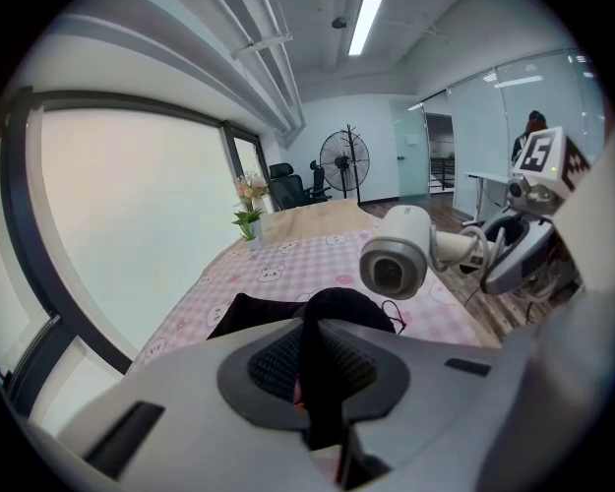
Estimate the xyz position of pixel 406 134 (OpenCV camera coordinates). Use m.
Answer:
(2.219, -2.513, 2.471)

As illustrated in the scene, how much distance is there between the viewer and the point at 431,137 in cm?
241.2

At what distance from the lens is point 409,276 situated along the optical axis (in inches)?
4.58

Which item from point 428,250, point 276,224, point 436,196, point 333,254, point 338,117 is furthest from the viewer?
point 436,196

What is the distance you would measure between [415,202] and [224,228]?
385.6cm

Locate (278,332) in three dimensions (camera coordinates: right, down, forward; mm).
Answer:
(-17, 52, 81)

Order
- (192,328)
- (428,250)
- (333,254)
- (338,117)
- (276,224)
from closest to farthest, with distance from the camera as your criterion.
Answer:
(428,250) → (192,328) → (333,254) → (276,224) → (338,117)

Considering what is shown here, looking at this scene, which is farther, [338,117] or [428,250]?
[338,117]

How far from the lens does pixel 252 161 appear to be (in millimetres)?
1911

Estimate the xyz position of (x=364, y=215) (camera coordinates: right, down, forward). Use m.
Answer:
(0.292, -0.160, 0.723)

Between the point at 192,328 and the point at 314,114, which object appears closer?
the point at 192,328

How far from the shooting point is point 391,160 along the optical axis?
9.205 feet

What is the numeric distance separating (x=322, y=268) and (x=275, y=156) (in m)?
2.420

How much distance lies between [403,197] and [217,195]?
3758mm

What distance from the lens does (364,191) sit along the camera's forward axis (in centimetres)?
316.6

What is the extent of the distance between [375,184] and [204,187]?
3.291 metres

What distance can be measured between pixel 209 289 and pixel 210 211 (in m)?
0.939

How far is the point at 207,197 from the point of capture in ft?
3.518

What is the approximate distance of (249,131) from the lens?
172.9cm

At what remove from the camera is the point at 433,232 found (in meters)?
0.137

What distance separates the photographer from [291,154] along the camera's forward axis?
298.6 cm

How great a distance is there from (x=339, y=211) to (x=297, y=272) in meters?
0.570

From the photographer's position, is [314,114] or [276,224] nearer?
[276,224]
